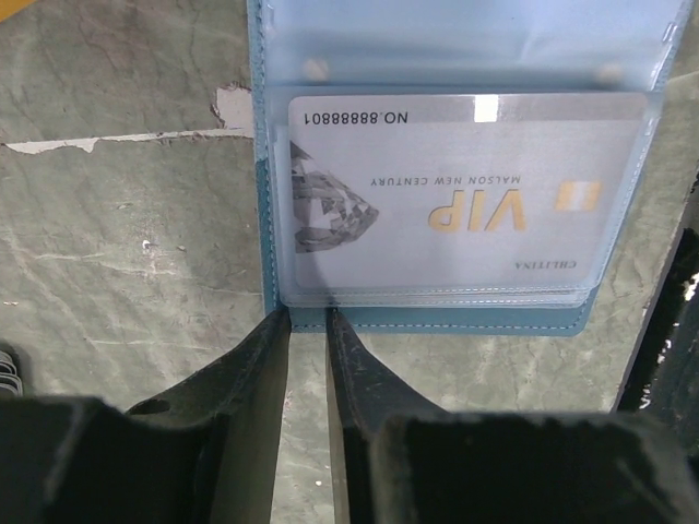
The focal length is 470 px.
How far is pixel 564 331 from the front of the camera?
15.6 centimetres

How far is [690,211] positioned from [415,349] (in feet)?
0.310

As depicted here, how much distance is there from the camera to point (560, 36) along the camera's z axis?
4.38 inches

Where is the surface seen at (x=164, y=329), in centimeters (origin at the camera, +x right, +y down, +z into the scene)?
(-6.1, 2.2, 15.2)

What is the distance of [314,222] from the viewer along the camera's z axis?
125 millimetres

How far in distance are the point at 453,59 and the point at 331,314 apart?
7.4 centimetres

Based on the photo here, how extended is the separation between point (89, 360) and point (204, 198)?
0.075 m

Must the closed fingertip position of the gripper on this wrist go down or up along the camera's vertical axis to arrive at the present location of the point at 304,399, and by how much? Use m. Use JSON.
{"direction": "down", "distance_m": 0.032}

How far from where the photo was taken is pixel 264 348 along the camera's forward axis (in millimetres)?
106

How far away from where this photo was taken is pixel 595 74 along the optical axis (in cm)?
11.6

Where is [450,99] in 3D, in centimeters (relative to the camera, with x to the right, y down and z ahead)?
(2.3, -3.8, 11.1)

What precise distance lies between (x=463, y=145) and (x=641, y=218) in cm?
7.0

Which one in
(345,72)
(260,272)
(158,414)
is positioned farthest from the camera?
(260,272)

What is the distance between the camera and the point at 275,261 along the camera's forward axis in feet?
0.443

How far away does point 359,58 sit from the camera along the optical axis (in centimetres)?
11.0

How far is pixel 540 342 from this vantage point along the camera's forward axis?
0.169m

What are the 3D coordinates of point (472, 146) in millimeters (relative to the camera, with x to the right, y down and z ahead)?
(30, -28, 117)

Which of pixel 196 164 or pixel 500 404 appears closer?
pixel 196 164

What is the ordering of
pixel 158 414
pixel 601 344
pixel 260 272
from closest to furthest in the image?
pixel 158 414, pixel 260 272, pixel 601 344

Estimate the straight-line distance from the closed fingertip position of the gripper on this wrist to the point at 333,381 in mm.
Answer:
59

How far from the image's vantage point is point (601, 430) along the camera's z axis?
34 mm

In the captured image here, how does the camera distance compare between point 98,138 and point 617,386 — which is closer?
point 98,138

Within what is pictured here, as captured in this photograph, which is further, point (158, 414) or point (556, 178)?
point (556, 178)

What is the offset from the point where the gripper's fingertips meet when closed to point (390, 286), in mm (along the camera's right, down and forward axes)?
(26, -11, -10)

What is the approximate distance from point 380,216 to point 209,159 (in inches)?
1.91

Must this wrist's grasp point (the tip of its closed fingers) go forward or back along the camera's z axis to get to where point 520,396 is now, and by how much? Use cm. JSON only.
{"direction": "forward", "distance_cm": 3.3}

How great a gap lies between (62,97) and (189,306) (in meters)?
0.068
